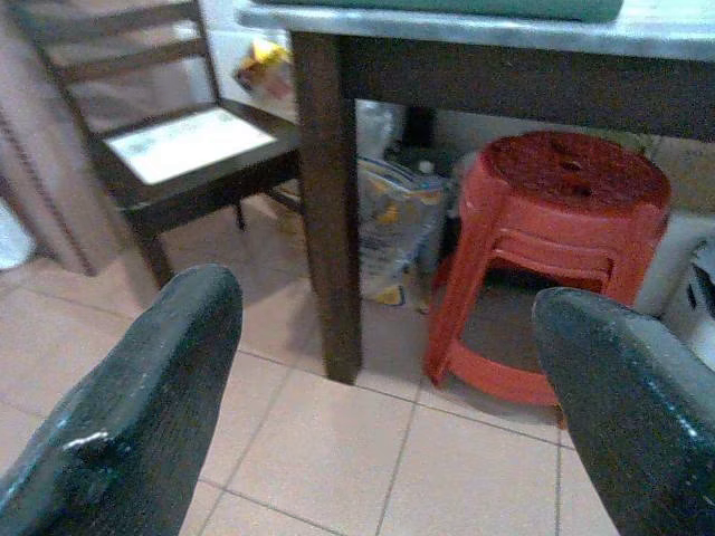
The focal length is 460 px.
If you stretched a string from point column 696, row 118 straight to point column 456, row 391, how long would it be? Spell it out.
sixty-nine centimetres
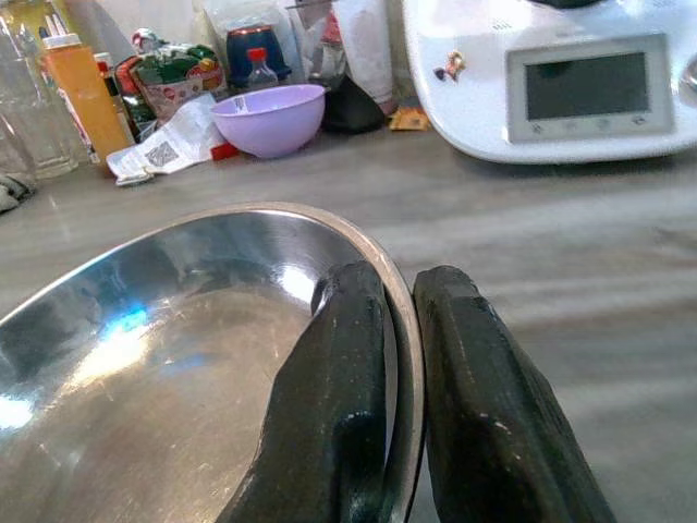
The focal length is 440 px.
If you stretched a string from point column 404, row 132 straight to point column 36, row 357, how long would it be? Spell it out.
forty-six centimetres
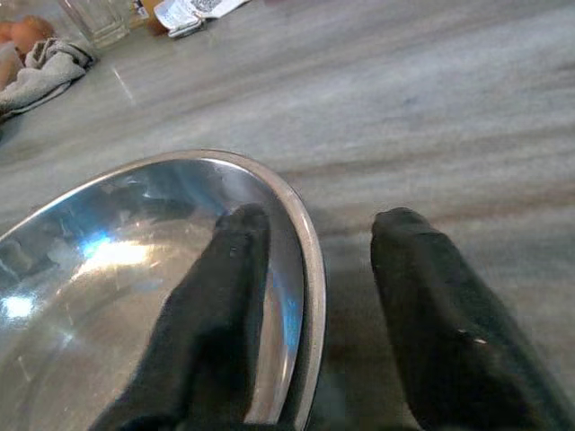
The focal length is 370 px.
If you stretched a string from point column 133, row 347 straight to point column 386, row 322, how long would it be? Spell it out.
ten centimetres
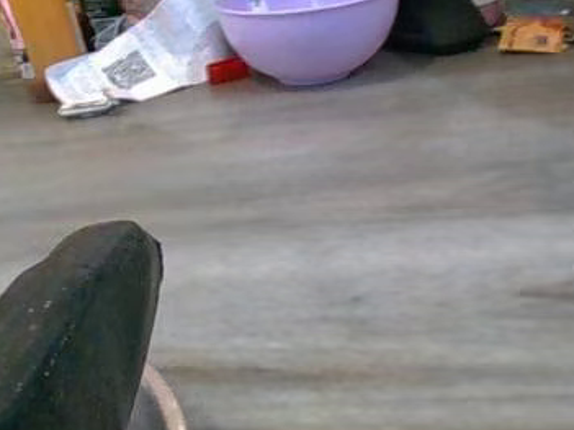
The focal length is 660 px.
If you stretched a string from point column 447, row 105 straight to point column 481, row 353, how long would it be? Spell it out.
twenty-five centimetres
